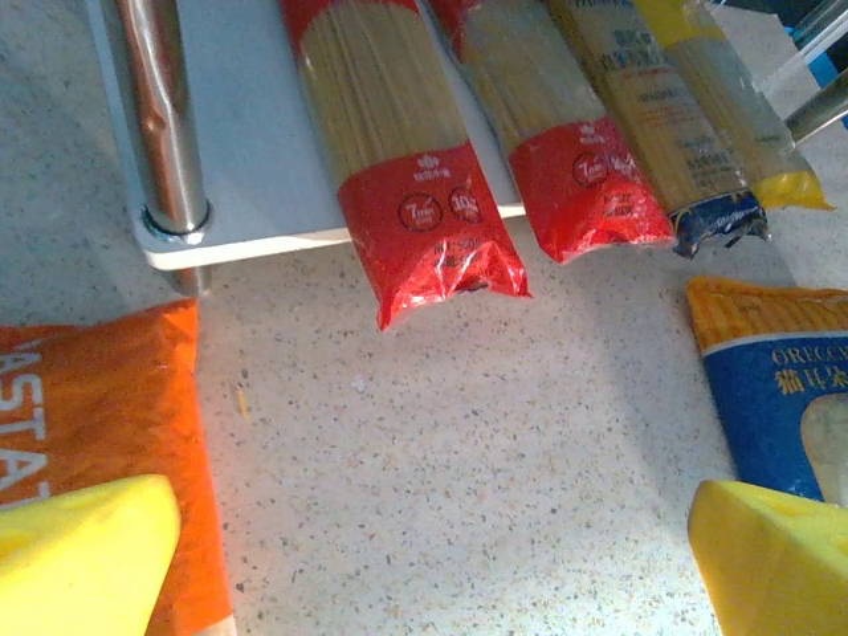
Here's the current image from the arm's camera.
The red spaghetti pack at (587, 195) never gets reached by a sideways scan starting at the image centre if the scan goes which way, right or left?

left

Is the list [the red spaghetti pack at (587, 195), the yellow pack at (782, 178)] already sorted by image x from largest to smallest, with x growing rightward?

no

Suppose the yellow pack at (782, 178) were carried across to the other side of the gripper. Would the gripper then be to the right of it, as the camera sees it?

yes

